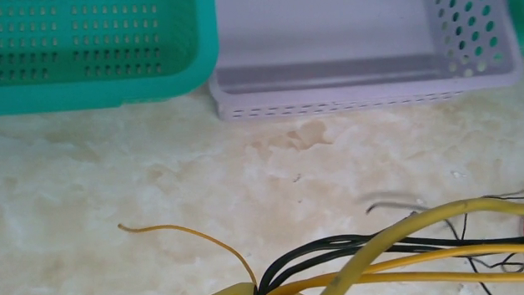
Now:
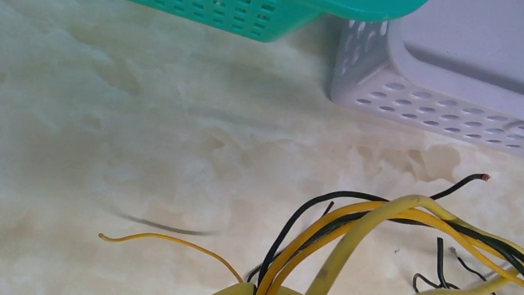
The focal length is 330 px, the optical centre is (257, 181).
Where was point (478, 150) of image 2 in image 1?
[336, 115]
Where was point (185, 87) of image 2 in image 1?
[127, 146]
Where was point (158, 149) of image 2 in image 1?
[122, 190]
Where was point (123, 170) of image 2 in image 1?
[106, 210]
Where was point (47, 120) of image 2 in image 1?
[50, 196]
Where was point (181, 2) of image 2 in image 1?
[103, 100]
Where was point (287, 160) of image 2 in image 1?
[206, 168]
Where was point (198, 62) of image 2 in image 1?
[129, 128]
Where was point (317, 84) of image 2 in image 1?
[210, 113]
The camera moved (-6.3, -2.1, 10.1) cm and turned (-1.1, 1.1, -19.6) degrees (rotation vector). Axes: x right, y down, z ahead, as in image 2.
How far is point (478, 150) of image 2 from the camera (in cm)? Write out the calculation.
In image 1: (336, 115)
Lens distortion: small
Corrected for the turn = (336, 115) rotated by (1.1, -1.1, 19.6) degrees = (348, 138)
Disparity in x = 348 - 478 = -130 px
Pixels from centre = 348 - 257 = 91 px
Depth = (focal length * move right - pixels from centre * move ahead) / disparity = (330 * (-6.3) - 91 * 10.1) / (-130) = (-2079 - 919.1) / (-130) = -2998.1 / (-130) = 23.1 cm
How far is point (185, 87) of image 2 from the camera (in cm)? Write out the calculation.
In image 1: (127, 146)
Lens distortion: small
Corrected for the turn = (127, 146) rotated by (1.1, -1.1, 19.6) degrees = (140, 96)
Disparity in x = 140 - 185 = -45 px
Pixels from centre = 140 - 257 = -117 px
Depth = (focal length * move right - pixels from centre * move ahead) / disparity = (330 * (-6.3) - (-117) * 10.1) / (-45) = (-2079 - (-1181.7)) / (-45) = -897.3 / (-45) = 19.9 cm
